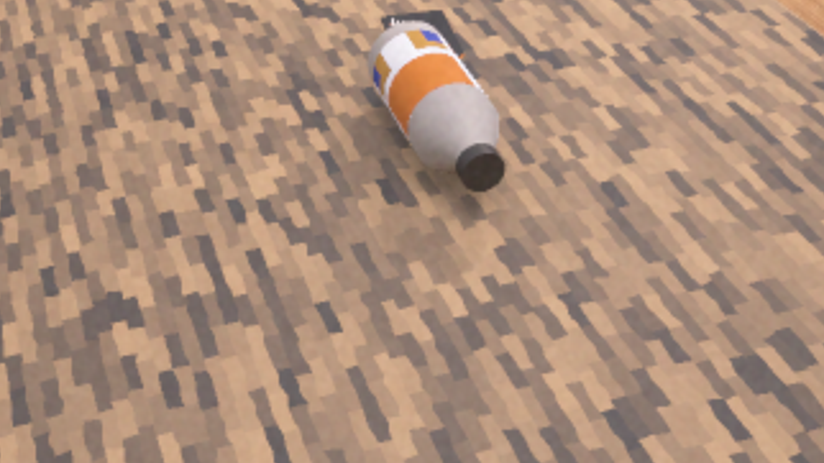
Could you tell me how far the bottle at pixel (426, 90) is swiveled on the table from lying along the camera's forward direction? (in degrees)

17

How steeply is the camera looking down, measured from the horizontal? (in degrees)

37

